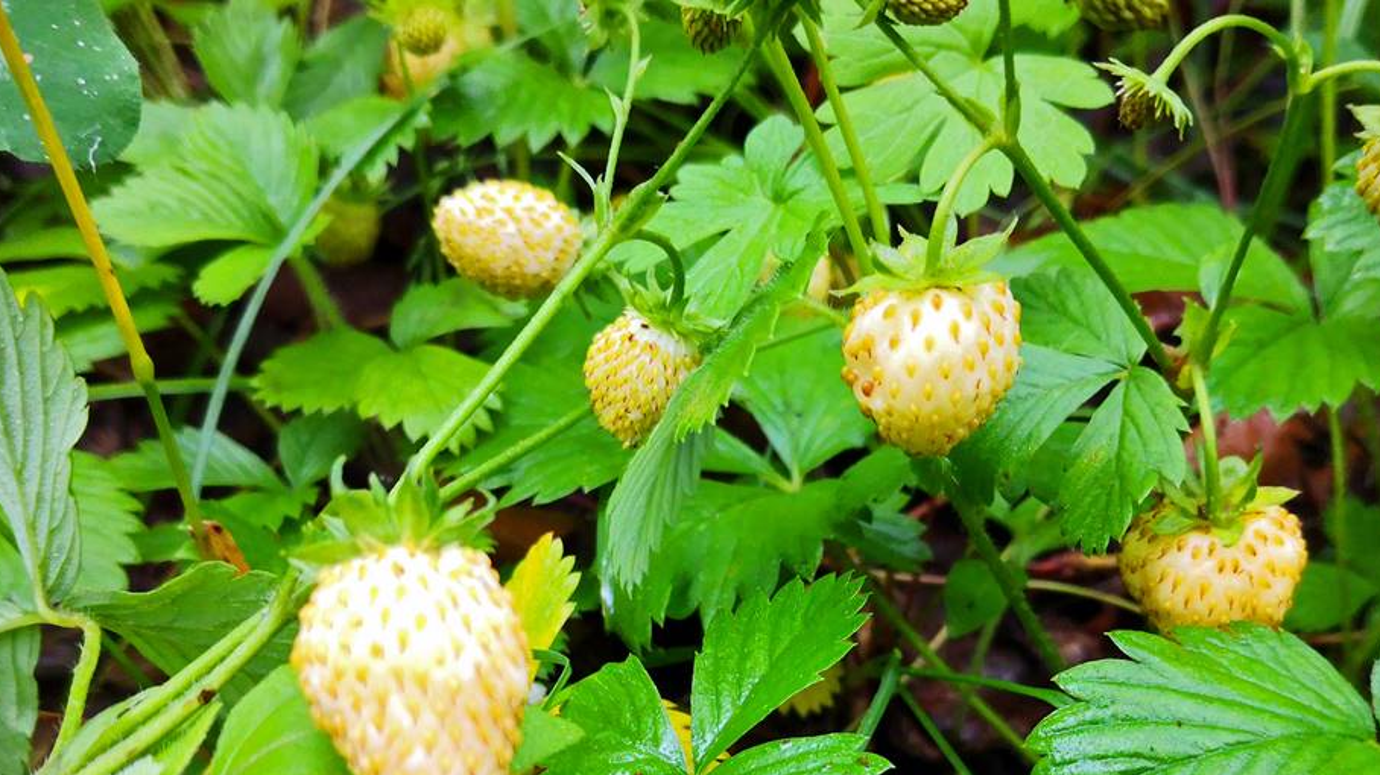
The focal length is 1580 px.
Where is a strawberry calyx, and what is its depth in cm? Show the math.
Pixel: (1227, 505)
Edges: (1152, 520), (1294, 490)
Size in pixels = sqrt((1294 - 1152)^2 + (520 - 490)^2) = 145 px
Physical size ≈ 1.2 cm
Distance = focal length * physical size / size in pixels = 1580 * 1.2 / 145 = 13.1 cm
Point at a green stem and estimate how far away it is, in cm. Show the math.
Pixel: (572, 283)
Edges: (405, 480), (759, 46)
Size in pixels = sqrt((759 - 405)^2 + (480 - 46)^2) = 560 px
Physical size ≈ 4.1 cm
Distance = focal length * physical size / size in pixels = 1580 * 4.1 / 560 = 11.6 cm
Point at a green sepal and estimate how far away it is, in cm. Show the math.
Pixel: (388, 521)
Edges: (306, 529), (494, 512)
Size in pixels = sqrt((494 - 306)^2 + (529 - 512)^2) = 189 px
Physical size ≈ 1.2 cm
Distance = focal length * physical size / size in pixels = 1580 * 1.2 / 189 = 10.0 cm
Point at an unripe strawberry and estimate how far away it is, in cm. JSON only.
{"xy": [418, 684], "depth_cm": 8.9}
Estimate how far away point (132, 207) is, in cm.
18.8
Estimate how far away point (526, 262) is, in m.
0.154
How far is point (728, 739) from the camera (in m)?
0.124
